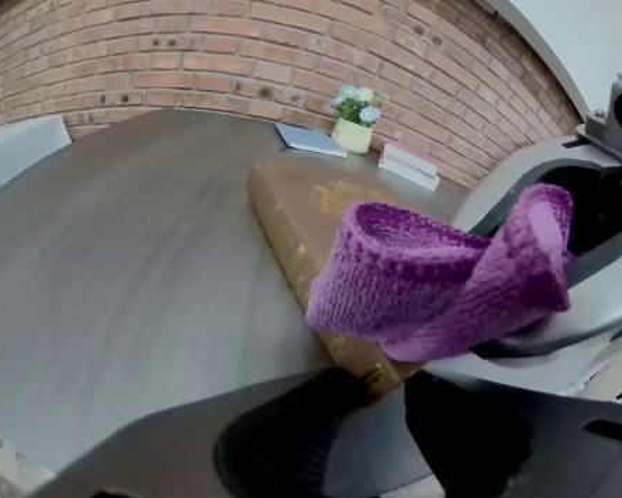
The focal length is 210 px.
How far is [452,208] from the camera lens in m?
0.43

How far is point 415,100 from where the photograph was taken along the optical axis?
1.968ft

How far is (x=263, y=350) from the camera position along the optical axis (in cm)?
11.5

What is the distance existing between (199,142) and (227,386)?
1.349ft

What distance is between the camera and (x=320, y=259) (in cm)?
11.7

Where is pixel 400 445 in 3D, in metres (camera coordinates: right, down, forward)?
(0.040, 0.104, 0.079)

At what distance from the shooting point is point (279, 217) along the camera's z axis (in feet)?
0.51

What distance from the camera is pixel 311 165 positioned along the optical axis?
0.779 ft

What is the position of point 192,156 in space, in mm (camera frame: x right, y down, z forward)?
(-185, -139, 311)

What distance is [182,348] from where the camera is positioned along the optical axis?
0.11 m

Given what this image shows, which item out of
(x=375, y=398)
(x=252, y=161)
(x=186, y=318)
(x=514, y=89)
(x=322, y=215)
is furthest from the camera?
(x=514, y=89)

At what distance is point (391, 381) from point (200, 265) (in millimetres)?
145

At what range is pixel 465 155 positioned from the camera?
0.70 meters

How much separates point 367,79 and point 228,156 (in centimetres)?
54.9

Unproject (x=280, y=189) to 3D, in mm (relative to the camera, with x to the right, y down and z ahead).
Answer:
(-25, -48, 175)

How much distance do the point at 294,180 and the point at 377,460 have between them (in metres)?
0.21

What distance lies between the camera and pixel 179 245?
16.5cm

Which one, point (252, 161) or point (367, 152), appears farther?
point (367, 152)

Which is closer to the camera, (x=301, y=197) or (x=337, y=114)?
(x=301, y=197)

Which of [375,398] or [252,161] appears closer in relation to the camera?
[375,398]

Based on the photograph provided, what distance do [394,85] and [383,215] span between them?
2.561 feet

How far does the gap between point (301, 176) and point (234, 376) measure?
0.17 metres

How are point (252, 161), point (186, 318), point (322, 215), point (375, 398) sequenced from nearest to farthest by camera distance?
point (375, 398) < point (186, 318) < point (322, 215) < point (252, 161)
